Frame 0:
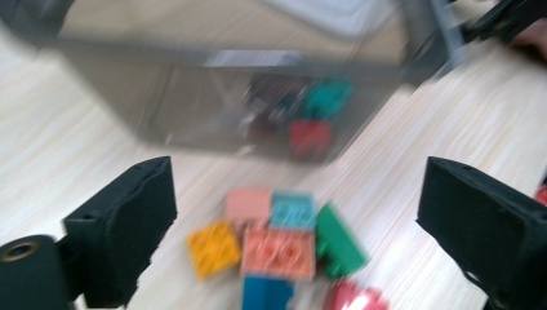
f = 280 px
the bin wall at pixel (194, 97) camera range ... 17.7 cm
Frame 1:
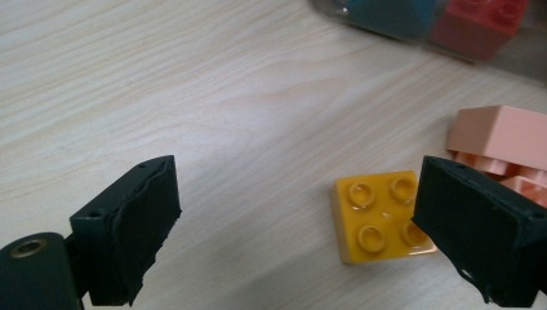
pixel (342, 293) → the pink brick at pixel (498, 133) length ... 8.5 cm
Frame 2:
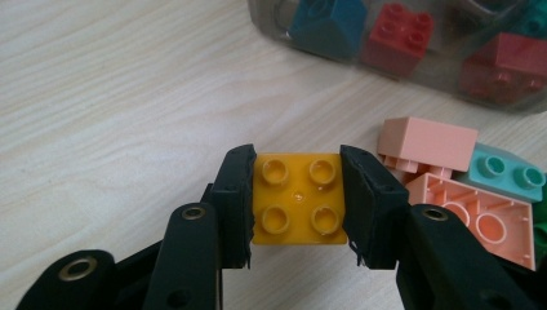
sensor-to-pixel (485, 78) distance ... 15.0 cm
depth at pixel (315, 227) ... 9.2 cm
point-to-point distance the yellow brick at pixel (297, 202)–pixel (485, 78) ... 13.2 cm
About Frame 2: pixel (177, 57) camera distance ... 17.6 cm
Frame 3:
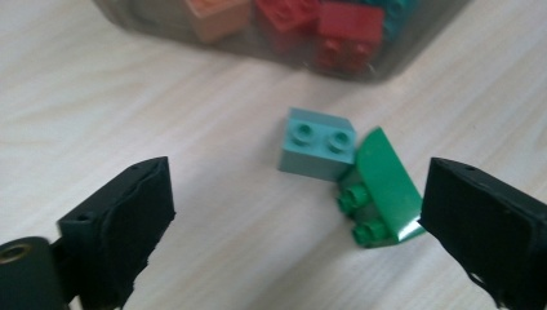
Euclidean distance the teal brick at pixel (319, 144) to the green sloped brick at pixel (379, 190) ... 3.2 cm
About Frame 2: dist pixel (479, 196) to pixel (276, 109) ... 11.0 cm
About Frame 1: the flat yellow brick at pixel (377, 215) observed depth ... 11.0 cm
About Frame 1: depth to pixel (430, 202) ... 8.6 cm
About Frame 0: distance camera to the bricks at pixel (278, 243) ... 20.0 cm
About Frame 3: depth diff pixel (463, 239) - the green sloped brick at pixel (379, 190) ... -4.0 cm
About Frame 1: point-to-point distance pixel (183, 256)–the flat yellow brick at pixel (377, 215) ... 8.3 cm
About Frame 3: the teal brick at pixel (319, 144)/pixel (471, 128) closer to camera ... The teal brick at pixel (319, 144)
